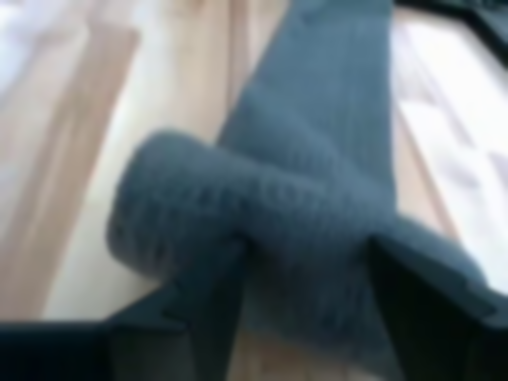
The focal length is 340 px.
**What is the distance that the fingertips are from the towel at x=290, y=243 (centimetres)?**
0.8cm, roughly.

